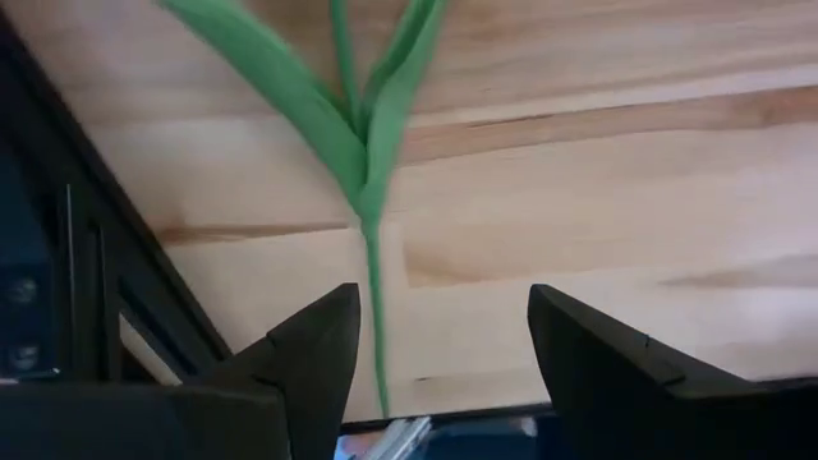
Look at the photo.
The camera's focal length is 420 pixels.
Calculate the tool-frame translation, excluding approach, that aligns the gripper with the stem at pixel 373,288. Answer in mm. 31 millimeters to the left, 50 millimeters down
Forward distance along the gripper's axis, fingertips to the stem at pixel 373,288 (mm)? 107 millimeters
